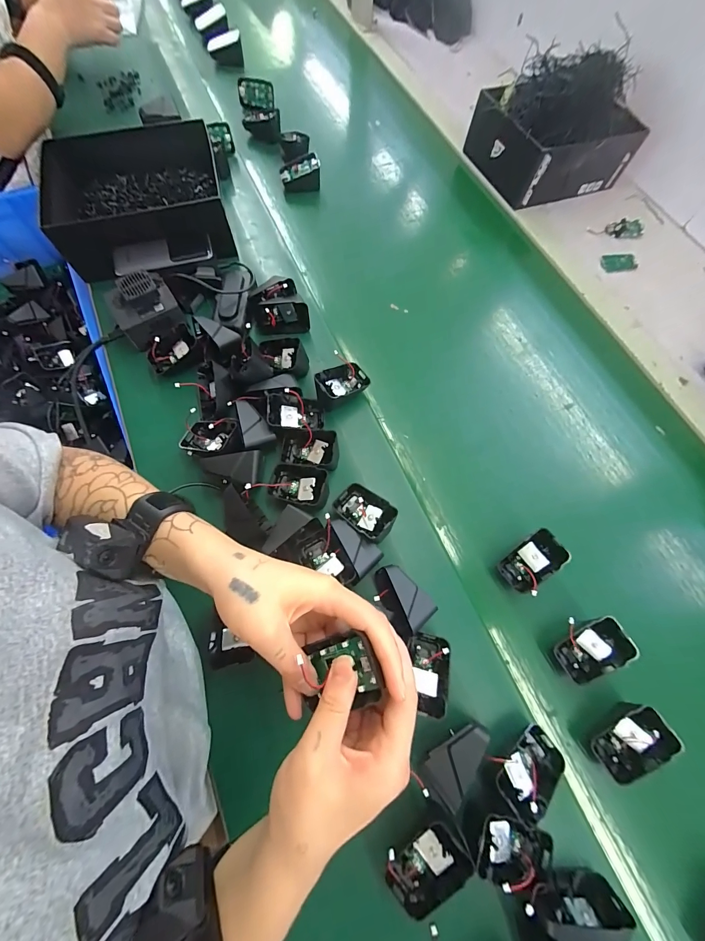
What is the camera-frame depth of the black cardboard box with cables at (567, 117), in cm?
61.6
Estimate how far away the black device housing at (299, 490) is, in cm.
40.3
